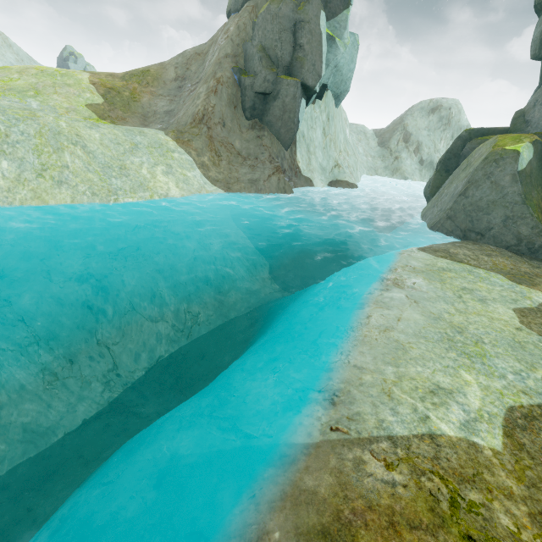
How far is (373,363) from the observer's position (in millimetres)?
5934

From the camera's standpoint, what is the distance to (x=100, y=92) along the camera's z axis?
2312 centimetres

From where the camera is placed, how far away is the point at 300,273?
69.6 feet

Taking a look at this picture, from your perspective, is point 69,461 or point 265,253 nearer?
point 69,461

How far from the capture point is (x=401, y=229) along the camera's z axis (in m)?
23.9

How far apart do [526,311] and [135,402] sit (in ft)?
48.4

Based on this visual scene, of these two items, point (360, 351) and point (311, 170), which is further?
point (311, 170)

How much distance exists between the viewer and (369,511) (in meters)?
3.32

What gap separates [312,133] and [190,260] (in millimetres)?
20114

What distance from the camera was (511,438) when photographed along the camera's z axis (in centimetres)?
450

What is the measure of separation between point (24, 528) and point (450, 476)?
10.6m

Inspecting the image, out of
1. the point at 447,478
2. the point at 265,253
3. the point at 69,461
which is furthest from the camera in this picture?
the point at 265,253

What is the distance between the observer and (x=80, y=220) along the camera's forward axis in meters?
13.2

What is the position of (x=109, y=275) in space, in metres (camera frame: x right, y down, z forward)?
(-7.40, 0.21, 12.43)

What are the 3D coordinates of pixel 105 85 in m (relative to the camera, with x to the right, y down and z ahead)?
(-14.76, -16.49, 24.16)

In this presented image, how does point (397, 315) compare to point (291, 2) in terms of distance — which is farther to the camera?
point (291, 2)

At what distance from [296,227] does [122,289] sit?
14316mm

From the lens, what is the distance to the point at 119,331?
1233 cm

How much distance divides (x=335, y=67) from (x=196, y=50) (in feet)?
49.4

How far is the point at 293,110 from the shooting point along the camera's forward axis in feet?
74.4

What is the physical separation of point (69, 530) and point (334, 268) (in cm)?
2044

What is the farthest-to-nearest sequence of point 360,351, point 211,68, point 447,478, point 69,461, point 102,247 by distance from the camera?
point 211,68 > point 102,247 > point 69,461 > point 360,351 > point 447,478

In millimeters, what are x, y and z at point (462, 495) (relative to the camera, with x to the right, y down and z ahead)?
(2487, 2915, 3514)
